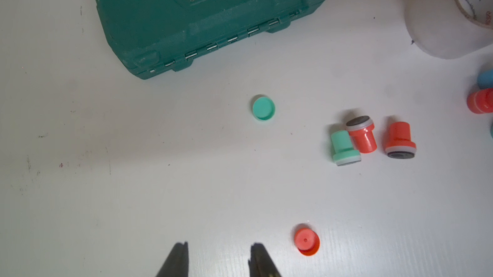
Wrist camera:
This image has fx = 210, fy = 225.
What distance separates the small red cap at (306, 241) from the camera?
23.4 cm.

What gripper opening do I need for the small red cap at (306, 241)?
2.6 cm.

